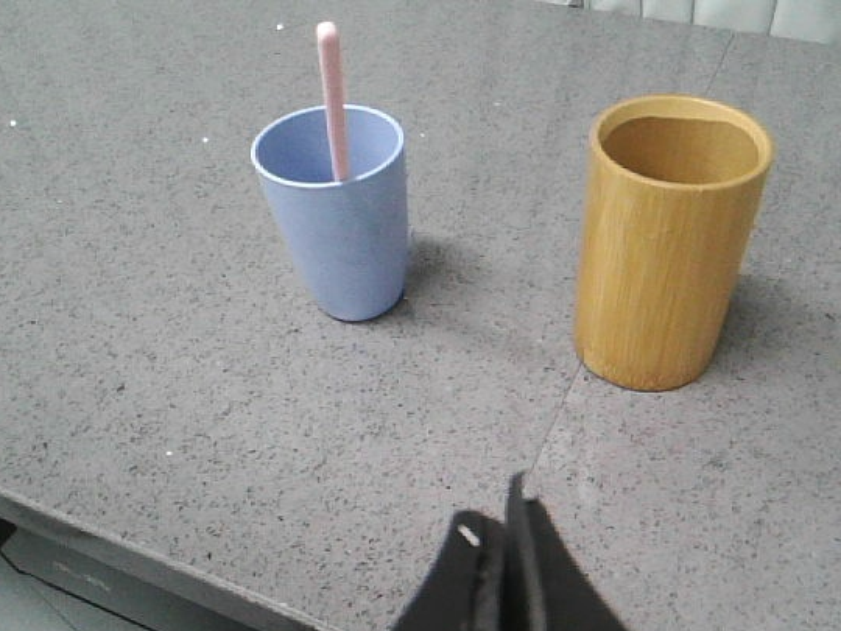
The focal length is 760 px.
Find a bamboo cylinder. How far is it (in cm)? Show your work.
Pixel: (676, 162)
Endpoints: (611, 380), (695, 98)
Span in the image = sqrt((695 - 611)^2 + (380 - 98)^2) = 294 px
Actual span: about 14.8 cm
Depth = focal length * actual span / span in the image = 760 * 14.8 / 294 = 38.3 cm
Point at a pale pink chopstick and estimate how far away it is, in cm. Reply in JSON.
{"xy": [327, 38], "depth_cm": 27.8}
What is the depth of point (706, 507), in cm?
36.8
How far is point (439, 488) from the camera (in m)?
0.378
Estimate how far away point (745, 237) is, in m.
0.359
